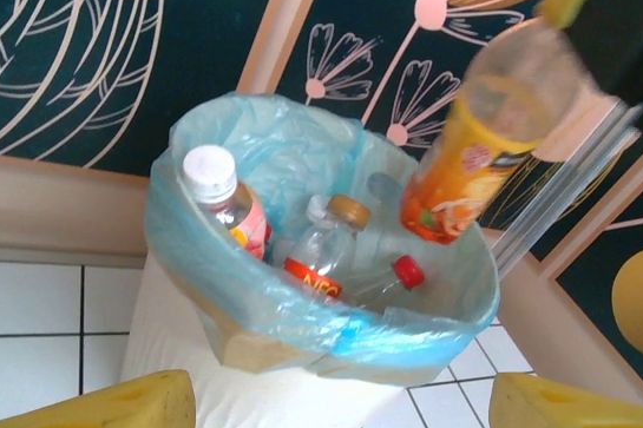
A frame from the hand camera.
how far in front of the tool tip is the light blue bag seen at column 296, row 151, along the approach Estimated 35.7 centimeters.
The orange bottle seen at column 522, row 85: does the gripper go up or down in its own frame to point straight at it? Move up.
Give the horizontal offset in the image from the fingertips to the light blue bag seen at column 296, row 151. Just about 4.0 centimeters left.
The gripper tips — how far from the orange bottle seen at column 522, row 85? Approximately 21.4 centimeters.
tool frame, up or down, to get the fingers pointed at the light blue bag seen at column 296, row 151 It's down.
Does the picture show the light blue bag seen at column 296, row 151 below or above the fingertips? In the picture, the light blue bag seen at column 296, row 151 is above the fingertips.
